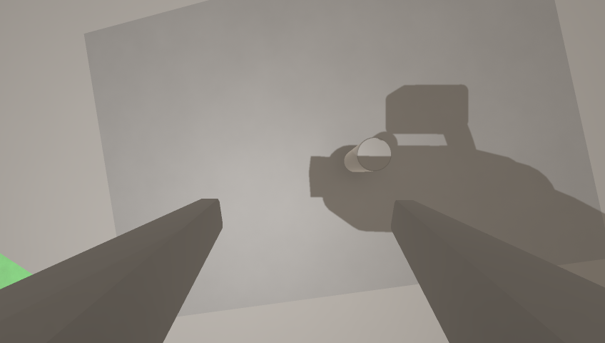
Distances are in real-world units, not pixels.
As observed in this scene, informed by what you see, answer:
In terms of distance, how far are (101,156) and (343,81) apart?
31.1cm

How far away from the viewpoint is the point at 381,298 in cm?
23.5

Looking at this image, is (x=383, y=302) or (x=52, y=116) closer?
(x=383, y=302)

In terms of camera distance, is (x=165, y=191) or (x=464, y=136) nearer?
(x=464, y=136)

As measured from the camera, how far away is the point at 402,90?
0.769 ft

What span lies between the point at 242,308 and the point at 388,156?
236mm

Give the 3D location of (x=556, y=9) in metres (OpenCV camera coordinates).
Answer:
(0.265, -0.169, 0.221)

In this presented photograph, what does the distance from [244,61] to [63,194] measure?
287 millimetres

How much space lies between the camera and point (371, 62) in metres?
0.238

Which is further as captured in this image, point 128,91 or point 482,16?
point 128,91

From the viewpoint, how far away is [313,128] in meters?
0.243

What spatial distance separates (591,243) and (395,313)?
210 millimetres

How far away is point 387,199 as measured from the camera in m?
0.235

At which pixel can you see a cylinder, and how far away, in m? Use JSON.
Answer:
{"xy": [369, 156], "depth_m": 0.152}

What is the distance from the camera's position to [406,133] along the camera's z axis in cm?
23.4

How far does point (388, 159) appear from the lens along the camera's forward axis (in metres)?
0.151

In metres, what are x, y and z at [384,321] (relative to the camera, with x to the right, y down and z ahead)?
(0.090, 0.166, 0.234)

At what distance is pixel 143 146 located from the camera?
0.856 feet
